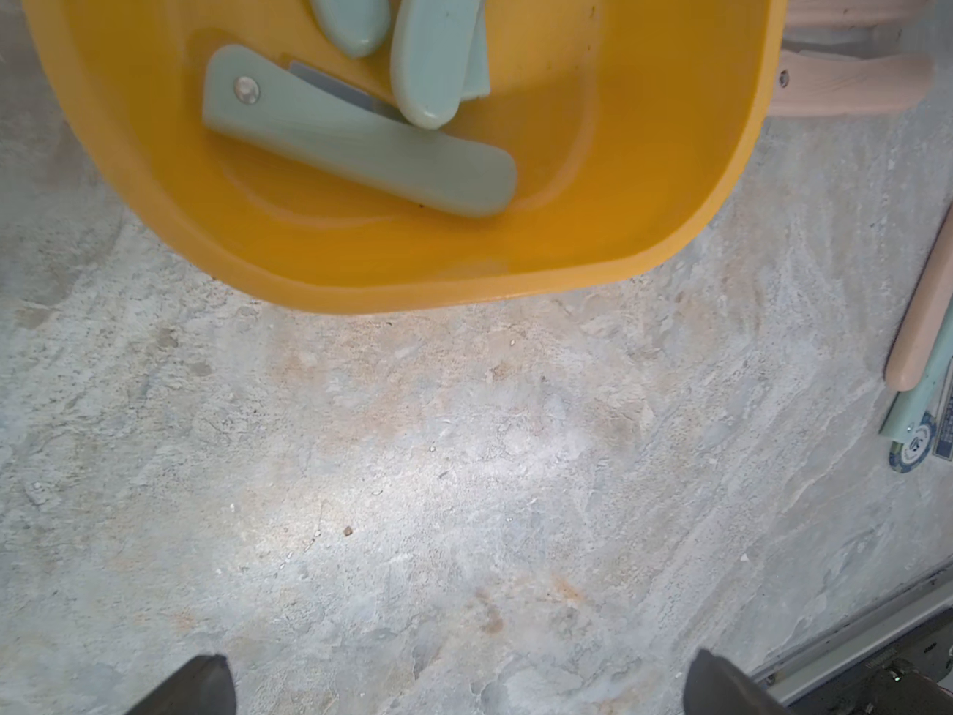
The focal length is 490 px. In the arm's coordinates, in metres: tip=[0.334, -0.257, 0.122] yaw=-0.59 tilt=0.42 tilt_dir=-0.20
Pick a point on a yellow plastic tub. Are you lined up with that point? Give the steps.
Yellow plastic tub: at (727, 162)
Going straight down, the gripper lands at: (358, 448)
Offset right in the picture ≈ 0.093 m
Offset up in the picture ≈ 0.091 m
Picture right, in the arm's axes = (cos(yaw), sin(yaw)) = (cos(-0.59), sin(-0.59)) = (0.831, -0.556)
Picture up, in the arm's axes = (-sin(yaw), cos(yaw)) = (0.556, 0.831)
Move = offset right · picture right + offset up · picture up = 0.093 · (0.831, -0.556) + 0.091 · (0.556, 0.831) = (0.128, 0.024) m
Goal = tip + move = (0.334, -0.257) + (0.128, 0.024) = (0.462, -0.233) m
Length of the move = √(0.128² + 0.024²) = 0.130 m
Lined up (within 0.02 m)? 0.130 ≥ 0.02, so no
